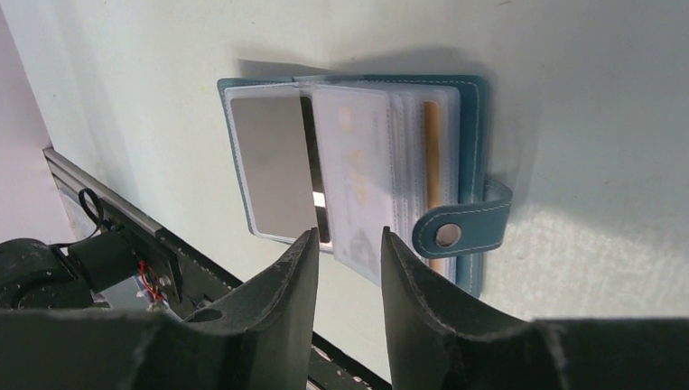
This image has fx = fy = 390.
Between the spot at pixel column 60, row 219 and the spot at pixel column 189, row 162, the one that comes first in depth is the spot at pixel column 189, row 162.
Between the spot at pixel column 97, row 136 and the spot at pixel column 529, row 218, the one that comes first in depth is the spot at pixel column 529, row 218.
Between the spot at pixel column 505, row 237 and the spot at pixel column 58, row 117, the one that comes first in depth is the spot at pixel column 505, row 237.
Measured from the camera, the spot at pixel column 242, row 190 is 24.8 centimetres away.
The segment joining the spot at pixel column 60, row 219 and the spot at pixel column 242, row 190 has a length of 63.5 centimetres.
